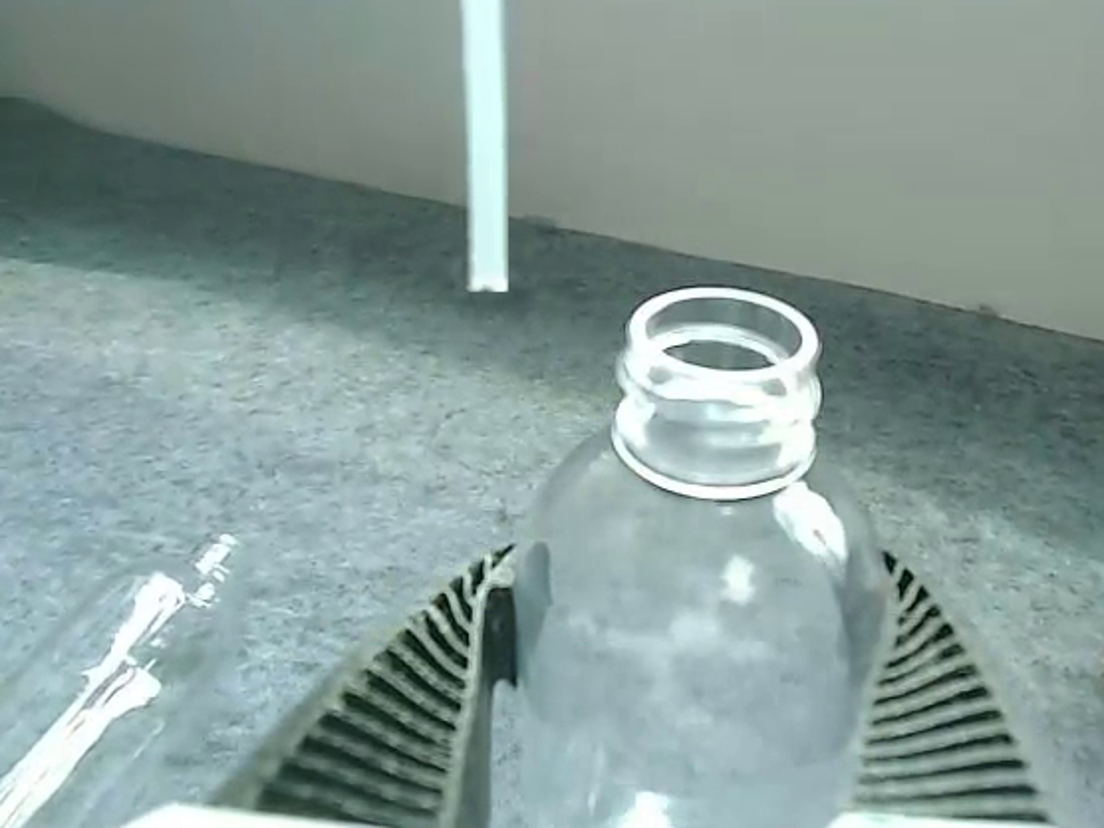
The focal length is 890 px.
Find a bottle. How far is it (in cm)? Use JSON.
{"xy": [703, 594], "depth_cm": 9.4}
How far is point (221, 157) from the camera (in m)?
0.587
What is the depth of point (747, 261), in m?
0.488
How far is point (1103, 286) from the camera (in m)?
0.427
